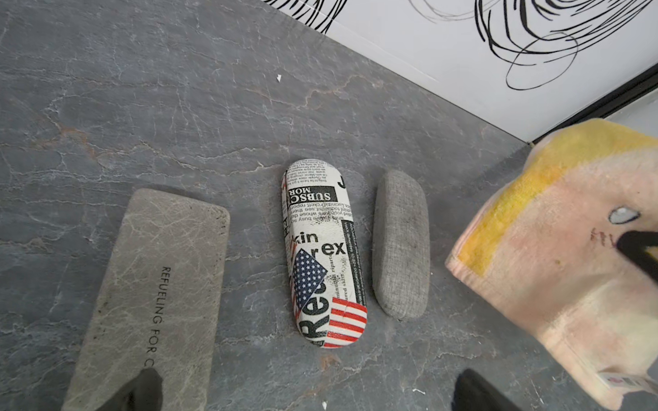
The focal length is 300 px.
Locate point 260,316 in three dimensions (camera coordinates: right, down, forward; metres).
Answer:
(-0.055, 0.082, 0.233)

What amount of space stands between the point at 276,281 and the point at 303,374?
0.071 meters

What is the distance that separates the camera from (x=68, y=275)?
0.590 ft

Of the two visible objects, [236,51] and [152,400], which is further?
[236,51]

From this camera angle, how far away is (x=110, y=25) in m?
0.273

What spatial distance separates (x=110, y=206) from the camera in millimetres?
209

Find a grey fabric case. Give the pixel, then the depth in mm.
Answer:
(400, 243), 306 mm

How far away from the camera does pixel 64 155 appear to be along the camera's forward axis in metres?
0.206

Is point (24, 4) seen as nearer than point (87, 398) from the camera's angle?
No

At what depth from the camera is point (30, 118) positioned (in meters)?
0.204

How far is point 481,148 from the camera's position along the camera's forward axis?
0.596 metres

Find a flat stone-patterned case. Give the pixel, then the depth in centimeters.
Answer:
(160, 299), 17.4 centimeters

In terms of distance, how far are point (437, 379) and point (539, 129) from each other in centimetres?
69.5

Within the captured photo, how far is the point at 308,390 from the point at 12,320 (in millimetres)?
191

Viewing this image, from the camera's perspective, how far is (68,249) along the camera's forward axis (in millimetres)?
185

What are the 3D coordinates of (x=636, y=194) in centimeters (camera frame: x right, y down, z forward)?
(23.9, -0.8, 25.3)

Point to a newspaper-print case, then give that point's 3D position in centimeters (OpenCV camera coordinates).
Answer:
(325,256), at (-0.4, 4.0, 25.1)

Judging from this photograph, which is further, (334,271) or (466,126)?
(466,126)

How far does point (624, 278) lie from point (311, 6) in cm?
48.8

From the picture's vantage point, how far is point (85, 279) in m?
0.184
